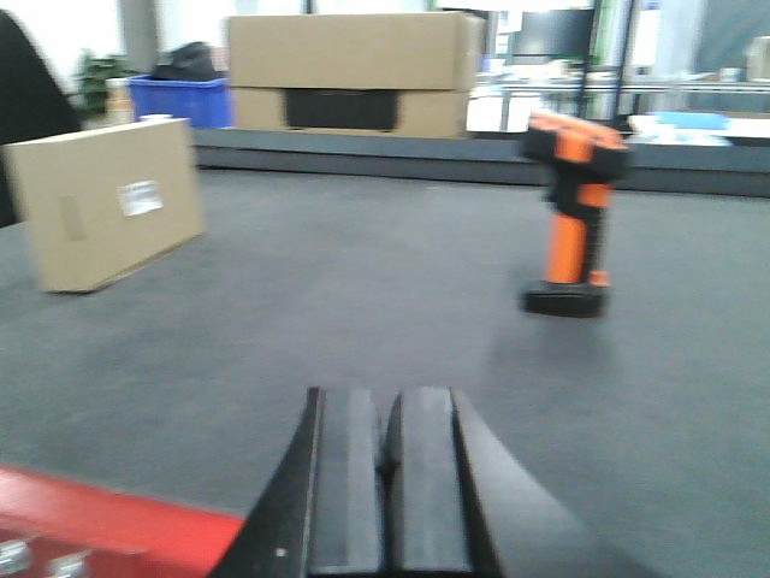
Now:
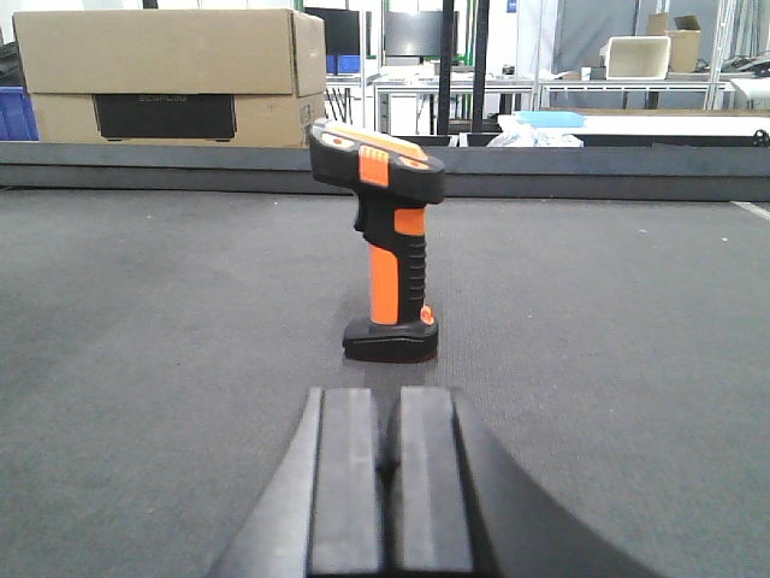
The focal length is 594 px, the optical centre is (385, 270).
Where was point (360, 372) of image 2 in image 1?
[535, 321]
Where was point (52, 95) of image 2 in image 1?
[249, 89]
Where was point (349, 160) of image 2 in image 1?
[552, 140]
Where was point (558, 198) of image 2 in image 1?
[708, 193]
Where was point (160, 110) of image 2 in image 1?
[335, 103]
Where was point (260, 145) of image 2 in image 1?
[419, 136]
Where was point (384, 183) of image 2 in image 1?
[578, 160]
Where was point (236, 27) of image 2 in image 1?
[408, 30]
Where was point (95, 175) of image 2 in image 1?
[277, 158]
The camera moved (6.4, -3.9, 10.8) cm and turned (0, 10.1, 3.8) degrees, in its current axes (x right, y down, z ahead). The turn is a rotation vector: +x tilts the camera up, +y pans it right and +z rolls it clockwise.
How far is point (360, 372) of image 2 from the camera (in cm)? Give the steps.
In image 1: (535, 321)
Lens distortion: small
Without the rotation = (535, 321) rotated by (0, -10.1, -3.8) degrees = (430, 313)
Parallax in x = 430 - 360 = 70 px
Pixels from centre = 430 - 385 = 45 px
Depth = (focal length × move right - pixels from centre × move ahead) / parallax = (594 × 6.4 - 45 × 10.8) / 70 = (3801.6 - 486) / 70 = 3315.6 / 70 = 47.4 cm
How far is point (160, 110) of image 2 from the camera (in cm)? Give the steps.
In image 1: (335, 103)
Lens distortion: small
Without the rotation = (335, 103) rotated by (0, -10.1, -3.8) degrees = (215, 105)
Parallax in x = 215 - 160 = 55 px
Pixels from centre = 215 - 385 = -170 px
Depth = (focal length × move right - pixels from centre × move ahead) / parallax = (594 × 6.4 - (-170) × 10.8) / 55 = (3801.6 - (-1836)) / 55 = 5637.6 / 55 = 102.5 cm
